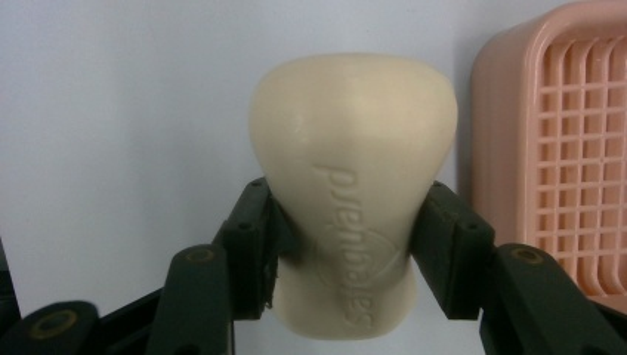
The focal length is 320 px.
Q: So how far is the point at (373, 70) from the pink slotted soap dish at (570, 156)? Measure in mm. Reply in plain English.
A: It comes to 110 millimetres.
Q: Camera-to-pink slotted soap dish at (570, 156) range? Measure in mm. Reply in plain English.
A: The camera is 131 millimetres from the pink slotted soap dish at (570, 156).
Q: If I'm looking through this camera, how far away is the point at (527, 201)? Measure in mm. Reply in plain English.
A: 115 millimetres.
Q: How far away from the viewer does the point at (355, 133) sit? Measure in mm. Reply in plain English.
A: Looks like 69 millimetres.
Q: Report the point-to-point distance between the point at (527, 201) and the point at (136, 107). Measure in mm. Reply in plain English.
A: Somewhere around 163 millimetres.
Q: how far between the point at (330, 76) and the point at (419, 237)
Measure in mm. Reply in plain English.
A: Straight line: 50 millimetres.
